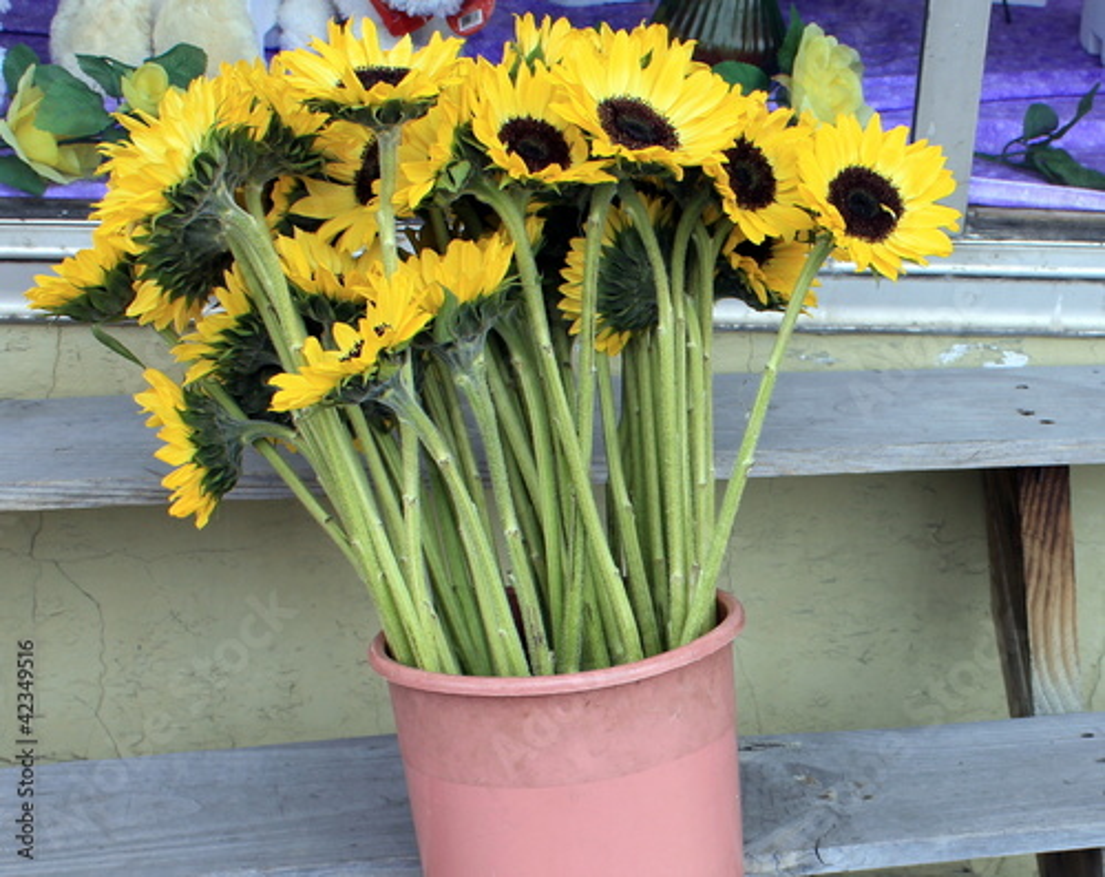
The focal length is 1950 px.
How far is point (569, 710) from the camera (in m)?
1.355
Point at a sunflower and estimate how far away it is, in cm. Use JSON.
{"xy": [193, 186], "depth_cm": 127.2}
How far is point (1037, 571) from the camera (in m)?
1.967
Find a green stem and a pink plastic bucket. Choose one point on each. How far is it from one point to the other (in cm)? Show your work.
Green stem: at (569, 434), depth: about 135.9 cm
Pink plastic bucket: at (577, 767), depth: about 136.9 cm
Offset across the image: about 23.4 cm
Depth offset = 136.9 - 135.9 = 1.0 cm
Straight-line distance = sqrt(offset across the image^2 + depth offset^2) = sqrt(23.4^2 + 1.0^2) = 23.4 cm
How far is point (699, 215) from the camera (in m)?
1.389
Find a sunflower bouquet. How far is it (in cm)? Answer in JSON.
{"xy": [487, 314], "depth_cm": 131.4}
